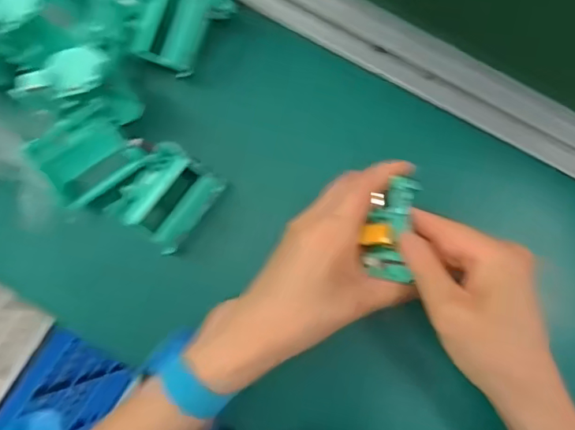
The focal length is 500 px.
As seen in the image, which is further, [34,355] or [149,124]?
[34,355]

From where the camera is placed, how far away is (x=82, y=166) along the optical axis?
43.2 centimetres

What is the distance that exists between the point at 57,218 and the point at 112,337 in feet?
0.398

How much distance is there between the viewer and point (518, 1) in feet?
2.154

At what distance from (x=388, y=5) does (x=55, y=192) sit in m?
0.551

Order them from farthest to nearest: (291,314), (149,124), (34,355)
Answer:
(34,355)
(149,124)
(291,314)

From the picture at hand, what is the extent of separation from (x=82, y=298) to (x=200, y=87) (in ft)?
0.680

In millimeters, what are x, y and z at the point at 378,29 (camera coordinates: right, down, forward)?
(83, -169, 437)

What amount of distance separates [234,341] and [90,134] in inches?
8.38

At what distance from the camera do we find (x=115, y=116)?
428mm

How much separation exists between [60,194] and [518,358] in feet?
1.172

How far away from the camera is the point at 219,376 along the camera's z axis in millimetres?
322

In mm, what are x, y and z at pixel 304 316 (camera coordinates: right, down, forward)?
(12, 62, 320)

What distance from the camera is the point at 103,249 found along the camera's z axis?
0.461 meters

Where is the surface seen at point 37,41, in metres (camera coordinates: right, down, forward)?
(-0.198, -0.141, 0.428)

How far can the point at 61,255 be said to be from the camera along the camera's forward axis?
449mm

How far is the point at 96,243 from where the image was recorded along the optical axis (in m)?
0.457

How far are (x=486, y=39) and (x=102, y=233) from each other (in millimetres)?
576

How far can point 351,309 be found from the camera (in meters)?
0.331

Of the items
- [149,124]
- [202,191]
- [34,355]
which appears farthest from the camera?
[34,355]

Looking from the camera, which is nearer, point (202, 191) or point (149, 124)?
point (202, 191)

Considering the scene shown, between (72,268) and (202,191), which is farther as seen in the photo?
(72,268)

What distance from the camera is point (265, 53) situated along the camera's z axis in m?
0.429
